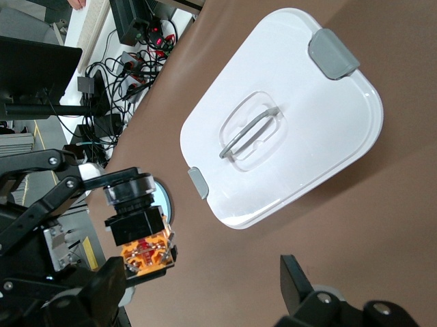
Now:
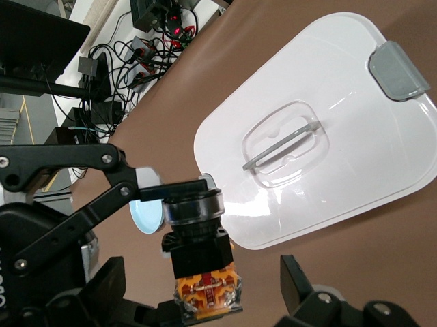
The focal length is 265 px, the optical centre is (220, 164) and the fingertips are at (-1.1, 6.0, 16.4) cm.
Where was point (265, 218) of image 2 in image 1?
[246, 199]
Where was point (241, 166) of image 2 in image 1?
[218, 155]
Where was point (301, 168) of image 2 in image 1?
[269, 150]
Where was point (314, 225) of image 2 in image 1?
[285, 199]
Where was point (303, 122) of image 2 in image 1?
[264, 109]
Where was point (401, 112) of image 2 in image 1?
[339, 89]
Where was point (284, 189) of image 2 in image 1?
[257, 171]
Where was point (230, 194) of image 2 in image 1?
[215, 182]
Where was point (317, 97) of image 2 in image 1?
[273, 85]
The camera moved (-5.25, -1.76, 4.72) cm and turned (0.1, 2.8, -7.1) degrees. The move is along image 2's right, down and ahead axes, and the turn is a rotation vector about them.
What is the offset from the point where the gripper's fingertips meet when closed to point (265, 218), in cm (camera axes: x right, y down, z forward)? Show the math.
Same point in image 1: (246, 199)
Lens distortion: small
Corrected for the turn = (246, 199) rotated by (-0.1, -2.8, 7.1) degrees = (228, 201)
Shift in x = 228 - 265 = -37 px
Pixels from centre = 228 - 220 = 8 px
Depth = (focal length * move right - pixels from centre * move ahead) / shift = (265 * (-5.25) - 8 * 4.72) / (-37) = (-1391.25 - 37.76) / (-37) = -1429.01 / (-37) = 38.6 cm
Right of the camera = (x - centre x) * depth / focal length = (265 - 220) * 38.6 / 265 = 6.6 cm
Down from the camera = (y - centre y) * depth / focal length = (218 - 164) * 38.6 / 265 = 7.9 cm
From the fingertips = (right, down, depth) - fingertips = (6.6, 7.9, 38.6) - (-1.1, 6.0, 16.4) = (7.7, 1.9, 22.2) cm
Between the fingers? no
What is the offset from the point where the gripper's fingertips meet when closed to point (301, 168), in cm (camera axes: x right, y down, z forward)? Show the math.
Same point in image 1: (269, 150)
Lens distortion: small
Corrected for the turn = (269, 150) rotated by (-0.1, -2.8, 7.1) degrees = (257, 156)
Shift in x = 257 - 301 = -44 px
Pixels from centre = 257 - 220 = 37 px
Depth = (focal length * move right - pixels from centre * move ahead) / shift = (265 * (-5.25) - 37 * 4.72) / (-44) = (-1391.25 - 174.64) / (-44) = -1565.89 / (-44) = 35.6 cm
Right of the camera = (x - centre x) * depth / focal length = (301 - 220) * 35.6 / 265 = 10.9 cm
Down from the camera = (y - centre y) * depth / focal length = (168 - 164) * 35.6 / 265 = 0.5 cm
From the fingertips = (right, down, depth) - fingertips = (10.9, 0.5, 35.6) - (-1.1, 6.0, 16.4) = (12.0, -5.5, 19.2) cm
Between the fingers? no
